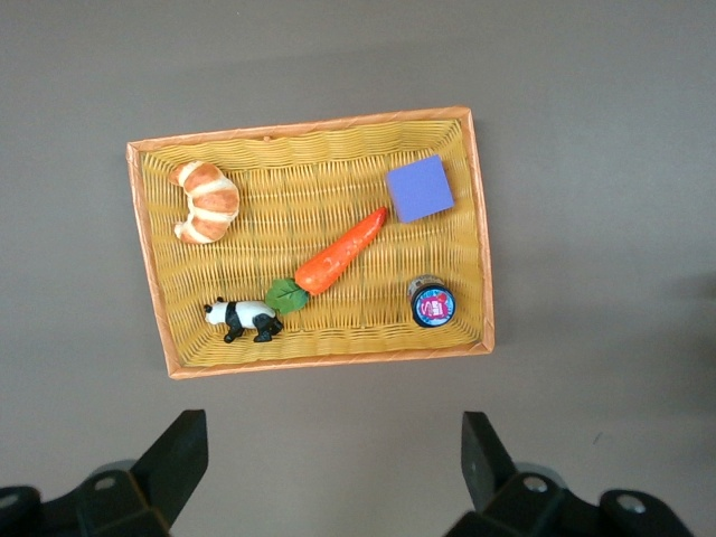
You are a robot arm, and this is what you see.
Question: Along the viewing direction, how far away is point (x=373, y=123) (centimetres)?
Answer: 48.0 centimetres

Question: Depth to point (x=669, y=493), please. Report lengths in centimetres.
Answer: 59.2 centimetres

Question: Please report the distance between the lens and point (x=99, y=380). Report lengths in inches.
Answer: 23.2 inches

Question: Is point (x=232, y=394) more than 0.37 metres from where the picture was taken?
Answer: Yes

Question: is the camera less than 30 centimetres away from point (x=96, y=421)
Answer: No

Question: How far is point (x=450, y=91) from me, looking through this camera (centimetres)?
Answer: 53.3 centimetres

